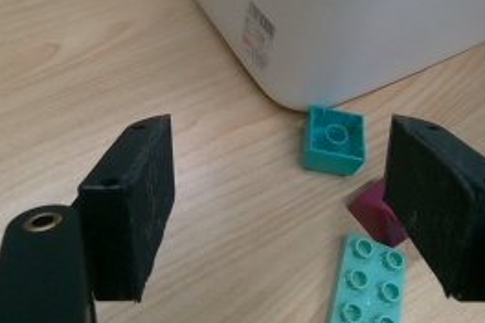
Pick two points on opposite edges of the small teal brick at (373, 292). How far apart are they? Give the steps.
Physical size ≈ 3.2 cm
Edges: (334, 287), (401, 296)
Apparent size = √((401 - 334)² + (296 - 287)²) = 68 px
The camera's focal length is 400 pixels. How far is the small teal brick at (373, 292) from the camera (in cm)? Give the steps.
Distance from the camera = focal length × physical size / apparent size = 400 × 3.2 / 68 = 18.8 cm
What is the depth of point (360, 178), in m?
0.24
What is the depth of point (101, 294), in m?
0.07
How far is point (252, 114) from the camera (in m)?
0.25
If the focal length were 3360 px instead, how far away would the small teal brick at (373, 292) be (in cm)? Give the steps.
Distance from the camera = focal length × physical size / apparent size = 3360 × 3.2 / 68 = 158.1 cm
